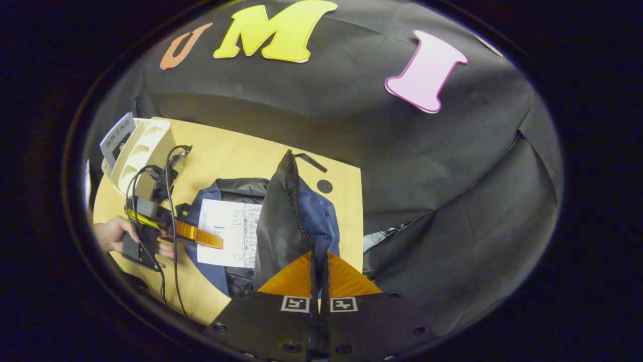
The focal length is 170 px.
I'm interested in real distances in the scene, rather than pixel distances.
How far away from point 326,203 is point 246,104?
0.447 meters

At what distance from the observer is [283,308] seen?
6.3cm

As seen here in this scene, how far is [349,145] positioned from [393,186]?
27.8 centimetres

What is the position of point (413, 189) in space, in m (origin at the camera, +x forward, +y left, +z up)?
(0.605, -0.404, 0.036)

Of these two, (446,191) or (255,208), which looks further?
(446,191)

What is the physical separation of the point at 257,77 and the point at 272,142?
298 mm

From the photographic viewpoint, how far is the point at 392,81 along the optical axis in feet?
0.937

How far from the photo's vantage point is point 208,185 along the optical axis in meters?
0.416

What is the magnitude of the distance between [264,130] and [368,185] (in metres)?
0.487

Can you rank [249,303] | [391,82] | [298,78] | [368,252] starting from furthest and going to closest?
[368,252] → [298,78] → [391,82] → [249,303]

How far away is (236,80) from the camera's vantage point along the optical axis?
13.68 inches

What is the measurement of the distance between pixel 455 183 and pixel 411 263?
0.480 m

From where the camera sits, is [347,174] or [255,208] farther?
[347,174]

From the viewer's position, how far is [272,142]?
0.595m

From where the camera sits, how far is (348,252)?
0.450 meters

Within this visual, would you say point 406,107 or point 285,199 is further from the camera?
point 406,107

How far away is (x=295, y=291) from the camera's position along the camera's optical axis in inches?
3.32

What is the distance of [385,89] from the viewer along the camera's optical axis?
313 millimetres

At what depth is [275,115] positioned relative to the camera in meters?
0.468

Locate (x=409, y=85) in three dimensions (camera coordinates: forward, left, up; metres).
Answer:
(0.279, -0.239, 0.322)

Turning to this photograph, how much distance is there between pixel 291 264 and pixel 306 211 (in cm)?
5.9

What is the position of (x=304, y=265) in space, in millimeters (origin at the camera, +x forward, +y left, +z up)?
(119, 9, -61)

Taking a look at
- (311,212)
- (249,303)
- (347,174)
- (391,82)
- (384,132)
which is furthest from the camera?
(347,174)
